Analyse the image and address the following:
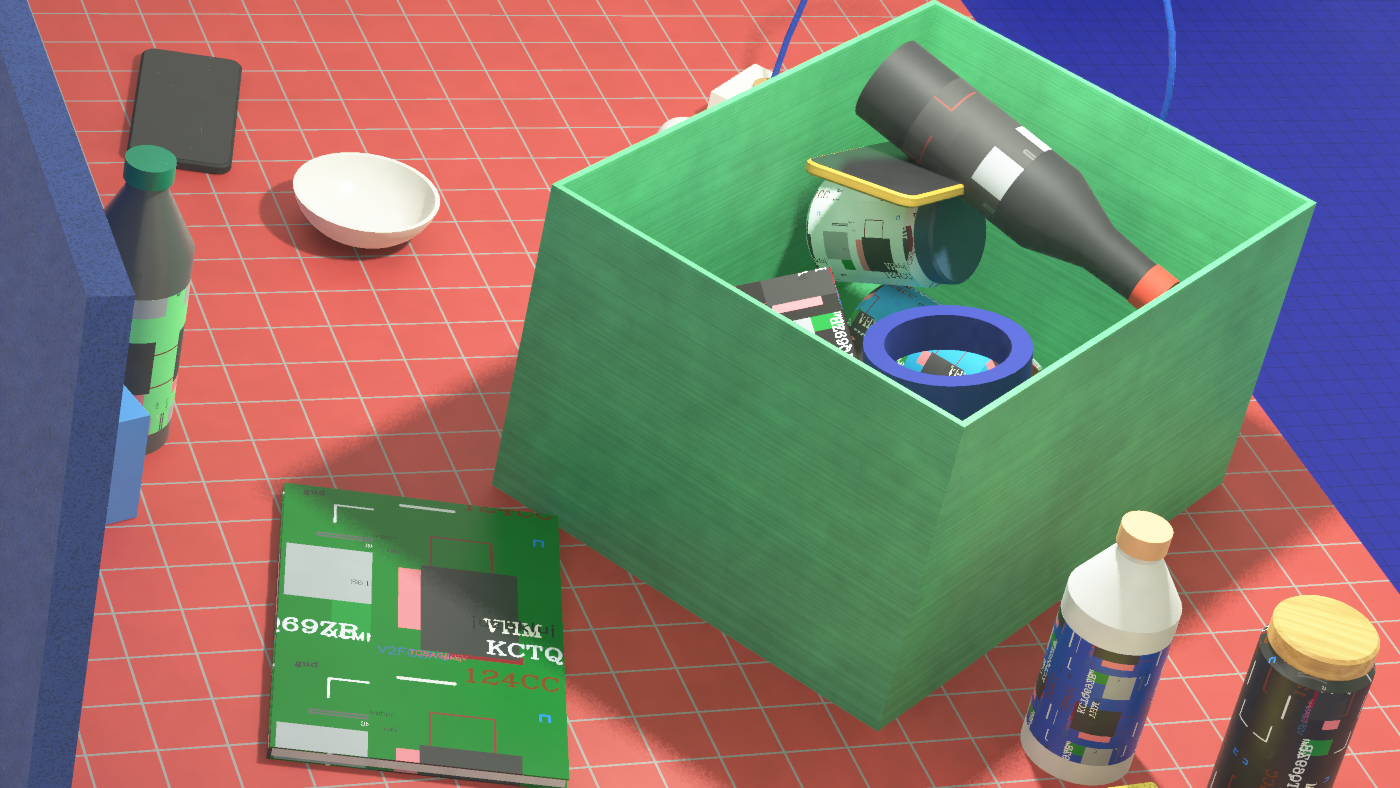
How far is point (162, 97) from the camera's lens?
2.585 meters

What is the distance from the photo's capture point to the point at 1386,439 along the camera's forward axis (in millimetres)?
4248

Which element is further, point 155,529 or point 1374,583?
point 1374,583

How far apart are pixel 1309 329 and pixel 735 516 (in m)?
2.347

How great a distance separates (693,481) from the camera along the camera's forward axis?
219.2cm

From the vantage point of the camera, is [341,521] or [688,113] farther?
[688,113]

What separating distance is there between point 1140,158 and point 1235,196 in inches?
2.80

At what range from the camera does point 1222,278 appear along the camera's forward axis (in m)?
2.267

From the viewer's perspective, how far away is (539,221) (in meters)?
2.562

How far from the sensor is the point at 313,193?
98.87 inches

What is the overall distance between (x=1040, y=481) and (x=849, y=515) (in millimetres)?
131

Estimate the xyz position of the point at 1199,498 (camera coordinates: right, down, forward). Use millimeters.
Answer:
(327, 68, 2437)

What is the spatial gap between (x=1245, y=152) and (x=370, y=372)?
2.557 metres

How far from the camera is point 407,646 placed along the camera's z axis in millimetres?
2138

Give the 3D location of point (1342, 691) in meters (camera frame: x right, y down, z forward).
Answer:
(0.359, 0.166, 2.079)

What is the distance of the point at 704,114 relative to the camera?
89.76 inches

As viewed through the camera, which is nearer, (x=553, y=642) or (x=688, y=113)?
(x=553, y=642)
